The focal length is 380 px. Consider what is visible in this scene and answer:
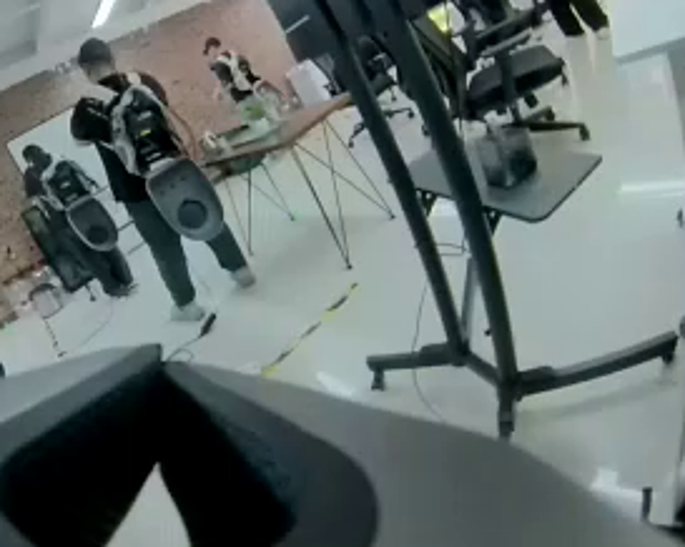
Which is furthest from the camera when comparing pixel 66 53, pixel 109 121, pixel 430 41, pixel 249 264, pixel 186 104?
pixel 186 104

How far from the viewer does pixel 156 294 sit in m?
2.584

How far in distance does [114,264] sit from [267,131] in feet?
5.466

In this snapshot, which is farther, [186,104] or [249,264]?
[186,104]

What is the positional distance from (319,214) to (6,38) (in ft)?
11.783

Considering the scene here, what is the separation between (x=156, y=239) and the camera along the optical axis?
6.098 feet

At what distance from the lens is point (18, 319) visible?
3132mm

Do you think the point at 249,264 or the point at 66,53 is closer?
the point at 249,264

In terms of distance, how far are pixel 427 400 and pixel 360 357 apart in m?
0.330

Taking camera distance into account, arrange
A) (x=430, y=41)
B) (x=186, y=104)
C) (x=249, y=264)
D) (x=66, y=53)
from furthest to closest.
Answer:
(x=186, y=104) → (x=66, y=53) → (x=249, y=264) → (x=430, y=41)

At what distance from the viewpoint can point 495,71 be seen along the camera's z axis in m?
1.921

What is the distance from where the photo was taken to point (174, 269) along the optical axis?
1.972 metres

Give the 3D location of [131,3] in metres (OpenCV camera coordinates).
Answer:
(-2.242, -3.167, 3.208)

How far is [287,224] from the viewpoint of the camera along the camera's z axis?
2774 mm

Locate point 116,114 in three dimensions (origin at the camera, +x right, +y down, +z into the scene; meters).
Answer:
(-1.002, -0.717, 1.419)

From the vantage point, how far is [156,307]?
2422 mm

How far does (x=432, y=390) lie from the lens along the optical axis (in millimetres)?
1293

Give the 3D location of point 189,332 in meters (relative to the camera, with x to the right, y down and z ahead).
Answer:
(-0.810, 0.359, 2.051)

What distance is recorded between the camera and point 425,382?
132.8 cm

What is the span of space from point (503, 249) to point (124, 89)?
182.3 centimetres

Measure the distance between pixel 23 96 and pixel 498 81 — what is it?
430.6cm

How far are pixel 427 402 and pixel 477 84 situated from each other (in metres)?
1.510

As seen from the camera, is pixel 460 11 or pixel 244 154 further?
pixel 460 11
